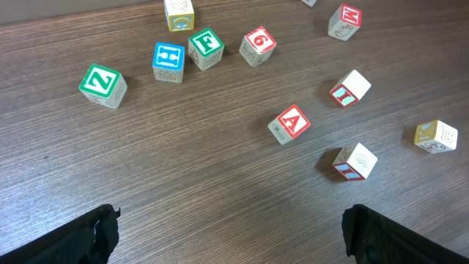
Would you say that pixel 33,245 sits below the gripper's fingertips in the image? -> Yes.
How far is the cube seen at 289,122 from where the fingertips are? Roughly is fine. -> My estimate: 175 millimeters.
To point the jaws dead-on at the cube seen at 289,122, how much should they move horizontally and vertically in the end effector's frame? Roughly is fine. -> The gripper should go 58 millimeters right and 31 millimeters down.
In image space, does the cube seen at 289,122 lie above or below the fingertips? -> The cube seen at 289,122 appears above the fingertips in the image.
